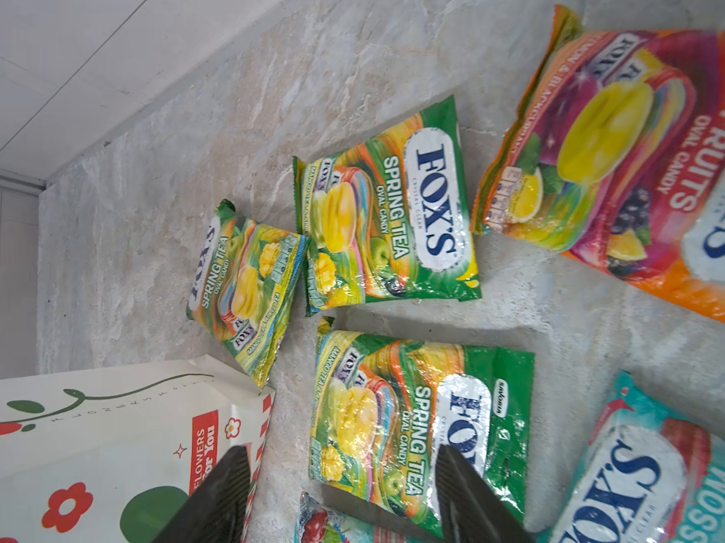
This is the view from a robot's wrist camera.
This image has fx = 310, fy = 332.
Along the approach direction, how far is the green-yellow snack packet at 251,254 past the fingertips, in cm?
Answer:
22
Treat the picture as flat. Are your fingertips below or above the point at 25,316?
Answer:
below
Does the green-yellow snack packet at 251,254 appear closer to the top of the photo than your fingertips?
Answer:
yes
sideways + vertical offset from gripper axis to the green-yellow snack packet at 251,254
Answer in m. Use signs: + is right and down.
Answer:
[-0.08, 0.02]
